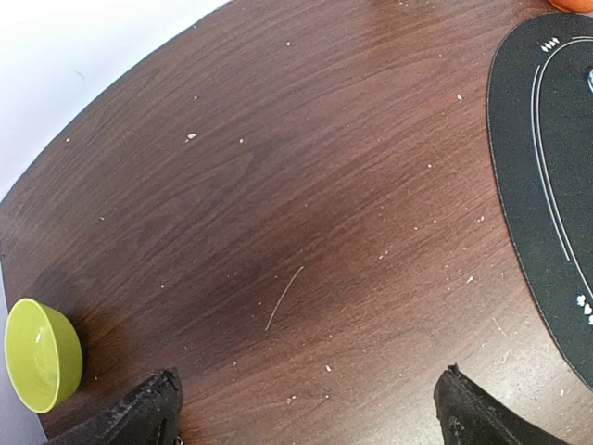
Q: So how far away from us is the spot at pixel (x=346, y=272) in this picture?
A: The range from the camera to the spot at pixel (x=346, y=272) is 0.222m.
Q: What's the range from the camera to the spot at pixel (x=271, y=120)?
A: The spot at pixel (x=271, y=120) has a depth from the camera of 0.263m.
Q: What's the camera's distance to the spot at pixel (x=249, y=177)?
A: The photo places the spot at pixel (x=249, y=177) at a depth of 0.253m.
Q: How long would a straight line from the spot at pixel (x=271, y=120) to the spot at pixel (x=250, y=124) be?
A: A straight line from the spot at pixel (x=271, y=120) to the spot at pixel (x=250, y=124) would be 0.020m long.
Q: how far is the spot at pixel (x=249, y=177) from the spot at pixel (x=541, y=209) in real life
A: A straight line from the spot at pixel (x=541, y=209) to the spot at pixel (x=249, y=177) would be 0.244m long.
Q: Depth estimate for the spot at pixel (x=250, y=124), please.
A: In camera coordinates, the spot at pixel (x=250, y=124) has a depth of 0.266m.
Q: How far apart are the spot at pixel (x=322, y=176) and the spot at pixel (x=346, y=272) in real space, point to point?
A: Measured in 3D, the distance from the spot at pixel (x=322, y=176) to the spot at pixel (x=346, y=272) is 0.077m.
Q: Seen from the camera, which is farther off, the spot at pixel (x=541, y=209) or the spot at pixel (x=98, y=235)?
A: In terms of distance to the camera, between the spot at pixel (x=541, y=209) and the spot at pixel (x=98, y=235) the larger belongs to the spot at pixel (x=98, y=235).
